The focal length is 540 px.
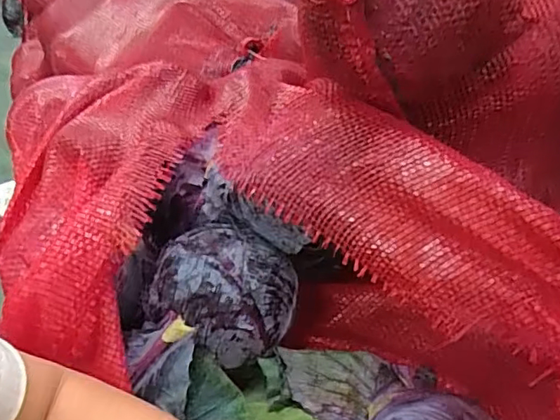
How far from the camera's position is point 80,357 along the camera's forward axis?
38.8 centimetres

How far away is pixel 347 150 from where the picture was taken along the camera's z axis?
1.283ft

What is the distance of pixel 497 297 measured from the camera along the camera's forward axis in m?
0.35

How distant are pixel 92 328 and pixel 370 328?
0.788 ft

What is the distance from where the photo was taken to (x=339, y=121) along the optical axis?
0.40 meters

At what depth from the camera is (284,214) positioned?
40.4cm

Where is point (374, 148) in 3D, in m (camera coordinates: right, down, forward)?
(0.068, -0.044, 0.383)

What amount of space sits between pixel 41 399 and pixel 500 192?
31.4 centimetres

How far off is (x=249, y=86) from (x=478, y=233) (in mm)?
330

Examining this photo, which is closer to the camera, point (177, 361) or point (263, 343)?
point (177, 361)

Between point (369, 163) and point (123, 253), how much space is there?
192 millimetres

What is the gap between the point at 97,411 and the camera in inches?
12.67

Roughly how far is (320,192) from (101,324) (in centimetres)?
18.5

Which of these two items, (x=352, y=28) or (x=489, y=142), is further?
(x=489, y=142)

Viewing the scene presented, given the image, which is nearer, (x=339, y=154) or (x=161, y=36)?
(x=339, y=154)

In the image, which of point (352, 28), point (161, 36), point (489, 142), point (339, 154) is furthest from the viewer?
point (161, 36)

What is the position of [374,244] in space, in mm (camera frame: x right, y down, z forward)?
(68, 25, 379)

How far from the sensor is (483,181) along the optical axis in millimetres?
352

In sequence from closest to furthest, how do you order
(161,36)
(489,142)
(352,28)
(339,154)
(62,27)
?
(352,28), (339,154), (489,142), (161,36), (62,27)

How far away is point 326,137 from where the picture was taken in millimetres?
399

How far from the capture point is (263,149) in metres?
0.42

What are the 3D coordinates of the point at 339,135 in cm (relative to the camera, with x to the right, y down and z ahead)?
(4.4, -5.5, 39.5)

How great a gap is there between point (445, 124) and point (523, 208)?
0.11 meters
